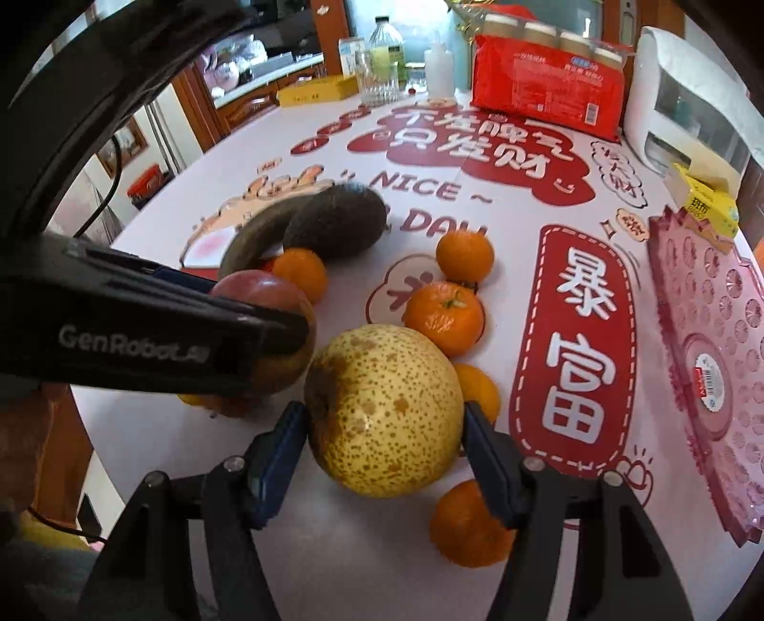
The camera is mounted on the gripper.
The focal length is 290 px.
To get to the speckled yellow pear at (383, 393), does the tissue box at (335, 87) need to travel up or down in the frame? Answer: down
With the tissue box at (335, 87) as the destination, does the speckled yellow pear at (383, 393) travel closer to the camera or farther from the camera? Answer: farther
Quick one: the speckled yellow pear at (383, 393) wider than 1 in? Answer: yep
